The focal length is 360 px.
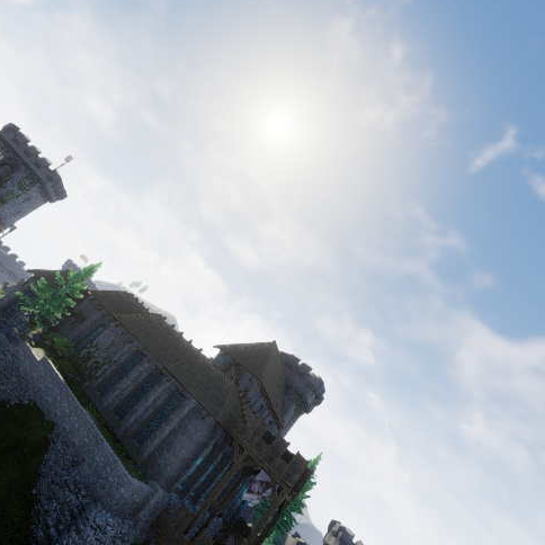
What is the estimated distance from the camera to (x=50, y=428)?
1000 inches

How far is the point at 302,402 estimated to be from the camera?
54.3 metres

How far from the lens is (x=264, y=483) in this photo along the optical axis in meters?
29.5

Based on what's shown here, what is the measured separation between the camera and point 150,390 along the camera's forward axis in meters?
30.8

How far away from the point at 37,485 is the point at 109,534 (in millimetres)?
5749

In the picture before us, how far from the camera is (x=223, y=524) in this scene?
40930 mm

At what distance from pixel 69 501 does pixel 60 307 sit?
18.3 m

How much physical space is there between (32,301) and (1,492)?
16.9 metres

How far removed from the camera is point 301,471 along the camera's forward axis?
27445mm

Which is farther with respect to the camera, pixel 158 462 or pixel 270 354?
pixel 270 354

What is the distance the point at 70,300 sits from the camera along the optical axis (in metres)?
36.2

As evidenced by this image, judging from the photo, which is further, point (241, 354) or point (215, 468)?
point (241, 354)

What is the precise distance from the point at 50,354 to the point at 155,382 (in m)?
12.4

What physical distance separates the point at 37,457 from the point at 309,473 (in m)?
19.7

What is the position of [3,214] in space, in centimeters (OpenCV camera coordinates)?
(-4554, -994, 5830)

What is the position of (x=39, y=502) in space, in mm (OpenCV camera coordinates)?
(-14165, 13826, 22249)

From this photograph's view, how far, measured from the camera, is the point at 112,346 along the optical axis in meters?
34.5

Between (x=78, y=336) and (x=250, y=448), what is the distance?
77.3 feet

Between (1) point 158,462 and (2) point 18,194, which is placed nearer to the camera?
(1) point 158,462

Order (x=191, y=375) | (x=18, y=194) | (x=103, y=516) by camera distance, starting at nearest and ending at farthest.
(x=103, y=516), (x=191, y=375), (x=18, y=194)

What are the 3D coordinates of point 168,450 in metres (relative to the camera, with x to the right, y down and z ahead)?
(-7.99, 13.33, 27.90)

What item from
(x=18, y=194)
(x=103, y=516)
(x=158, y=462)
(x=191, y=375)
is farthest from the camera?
(x=18, y=194)

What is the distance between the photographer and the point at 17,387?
27.8 m
